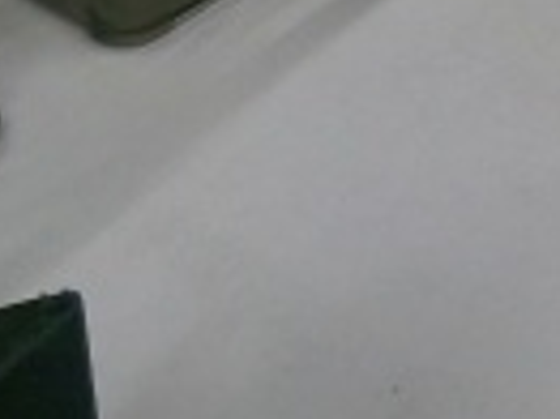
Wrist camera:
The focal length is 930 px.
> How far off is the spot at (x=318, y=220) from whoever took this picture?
17.9 cm
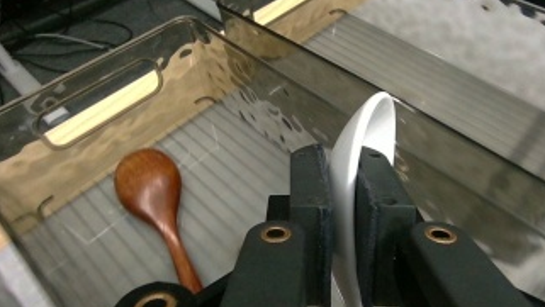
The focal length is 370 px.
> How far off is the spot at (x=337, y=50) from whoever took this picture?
34.5 cm
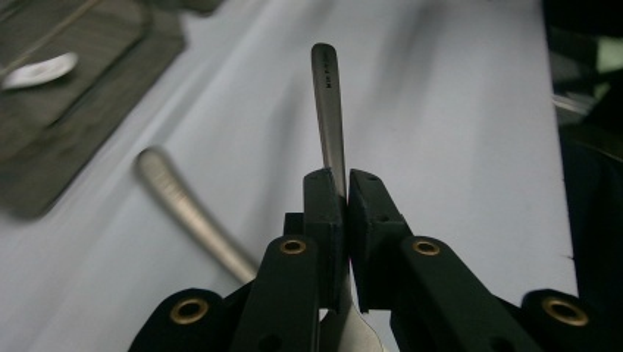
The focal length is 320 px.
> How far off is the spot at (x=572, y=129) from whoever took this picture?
39.3 cm
